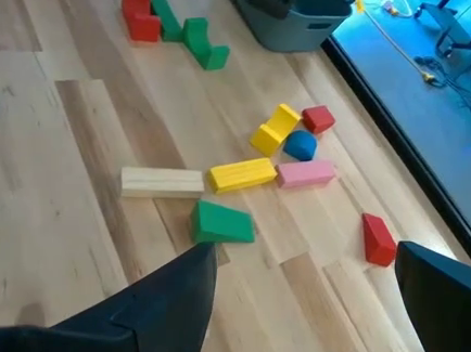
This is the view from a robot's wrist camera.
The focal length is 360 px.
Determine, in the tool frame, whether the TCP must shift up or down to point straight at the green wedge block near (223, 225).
down
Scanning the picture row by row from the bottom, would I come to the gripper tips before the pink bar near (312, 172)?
yes
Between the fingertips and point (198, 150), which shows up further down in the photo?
the fingertips
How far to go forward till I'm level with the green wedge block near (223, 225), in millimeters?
about 193 mm
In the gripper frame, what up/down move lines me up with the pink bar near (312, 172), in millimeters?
63 mm down
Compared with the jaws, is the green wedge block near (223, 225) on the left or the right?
left
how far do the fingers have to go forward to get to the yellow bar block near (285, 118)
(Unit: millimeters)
about 332 mm
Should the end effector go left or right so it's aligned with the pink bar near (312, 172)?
right
